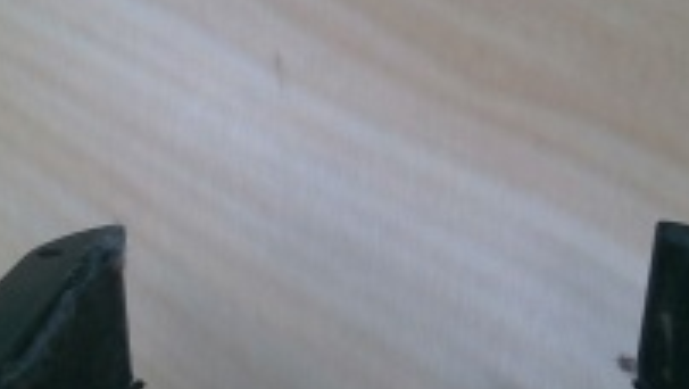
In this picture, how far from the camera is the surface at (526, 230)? 0.142 metres
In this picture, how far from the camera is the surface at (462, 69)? 0.161 metres
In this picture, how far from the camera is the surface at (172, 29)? 0.163 metres
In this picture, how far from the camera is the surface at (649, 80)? 0.163 metres
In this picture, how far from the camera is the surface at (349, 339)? 0.129 metres
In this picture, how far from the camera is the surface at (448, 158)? 0.149 metres
